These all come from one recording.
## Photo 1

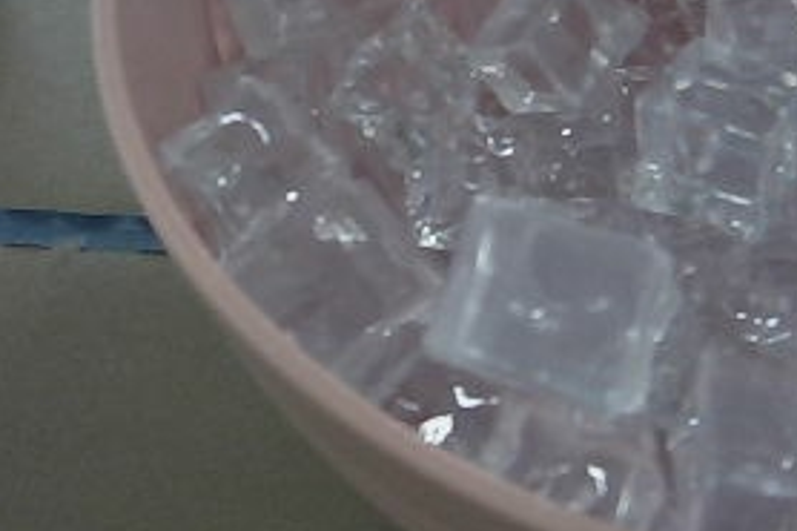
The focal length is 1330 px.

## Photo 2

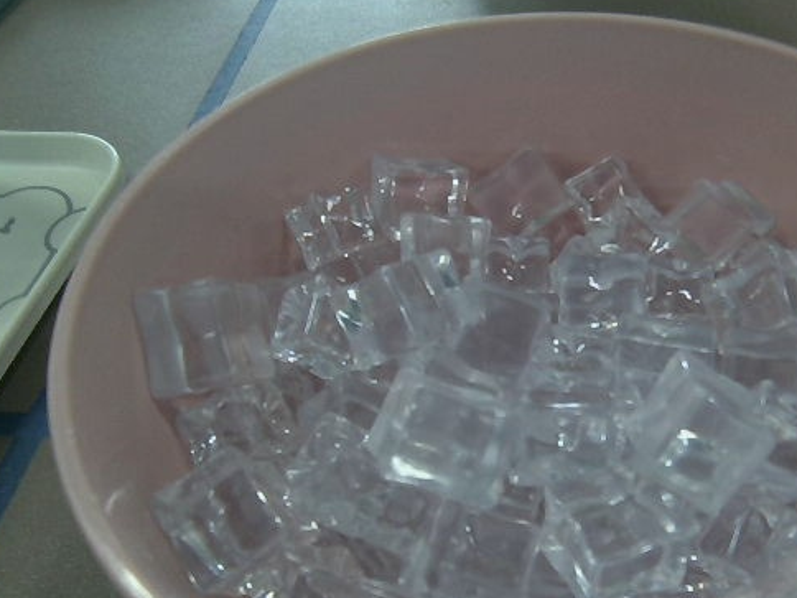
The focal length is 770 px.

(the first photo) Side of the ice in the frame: right.
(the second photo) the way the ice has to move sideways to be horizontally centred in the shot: right.
